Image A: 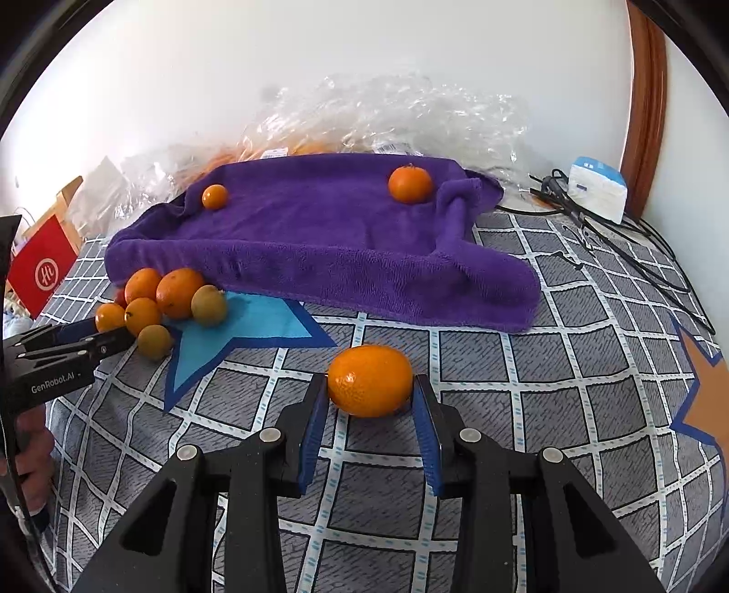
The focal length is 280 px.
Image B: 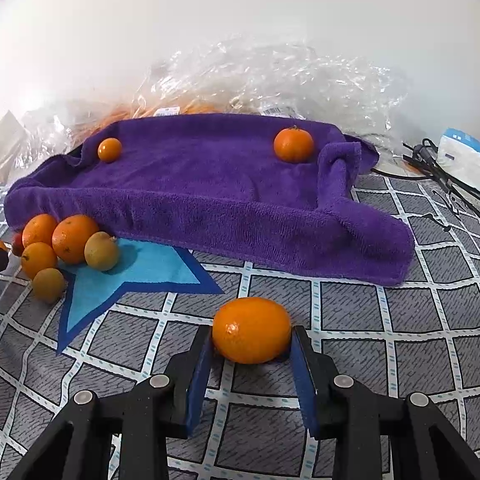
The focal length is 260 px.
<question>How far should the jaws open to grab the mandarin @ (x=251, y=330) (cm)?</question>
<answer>about 3.4 cm</answer>
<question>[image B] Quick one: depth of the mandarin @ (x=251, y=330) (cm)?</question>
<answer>about 10.4 cm</answer>
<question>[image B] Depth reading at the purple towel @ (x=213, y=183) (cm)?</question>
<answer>about 22.5 cm</answer>
